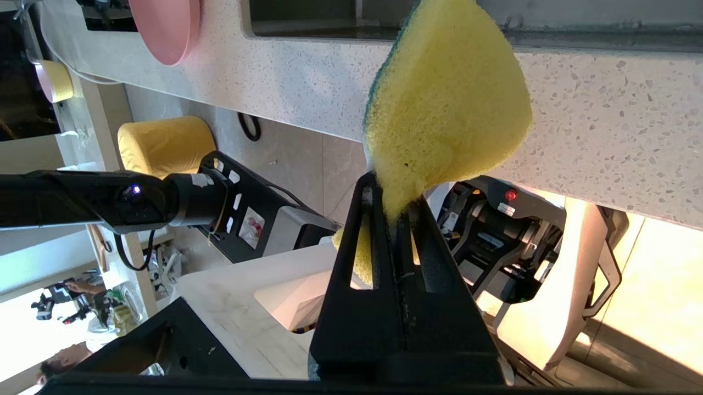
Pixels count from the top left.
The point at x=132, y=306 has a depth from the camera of 147 cm.
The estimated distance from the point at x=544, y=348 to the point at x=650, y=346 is 34 cm.
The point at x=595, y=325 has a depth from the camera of 111 cm.
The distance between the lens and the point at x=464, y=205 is 106 cm.
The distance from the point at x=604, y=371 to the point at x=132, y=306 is 177 cm.
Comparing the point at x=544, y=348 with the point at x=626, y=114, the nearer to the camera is the point at x=626, y=114.
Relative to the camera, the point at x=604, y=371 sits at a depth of 112 cm.
